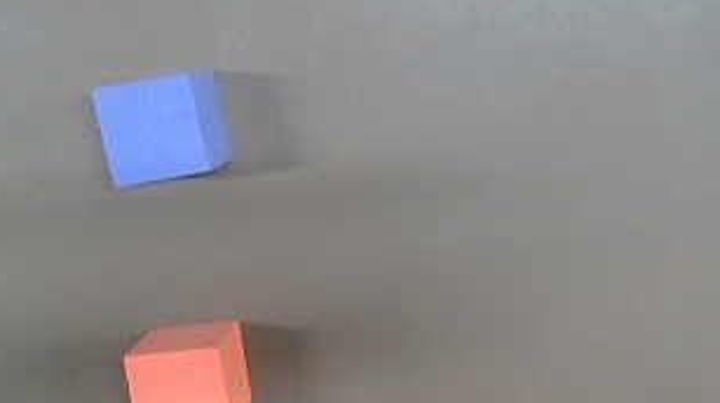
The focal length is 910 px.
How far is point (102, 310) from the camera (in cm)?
63.1
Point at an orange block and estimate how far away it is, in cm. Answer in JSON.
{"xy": [186, 371], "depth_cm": 58.3}
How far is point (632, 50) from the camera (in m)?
0.588
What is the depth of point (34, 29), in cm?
58.8
